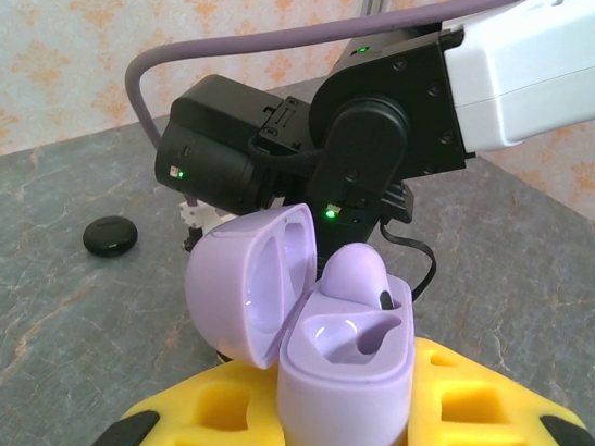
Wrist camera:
Regardless of distance from the camera, which is larger, the seated earbud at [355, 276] or the black disc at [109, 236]? Answer: The black disc.
Destination is the black disc. Moving the seated earbud there: closer to the camera or farther from the camera? Answer: Farther.
left or right: which way does the lavender charging case at [258, 305] go to reach the seated earbud? Answer: Right.
Answer right or left: where is the seated earbud relative to the black disc in the photo? Answer: Right.
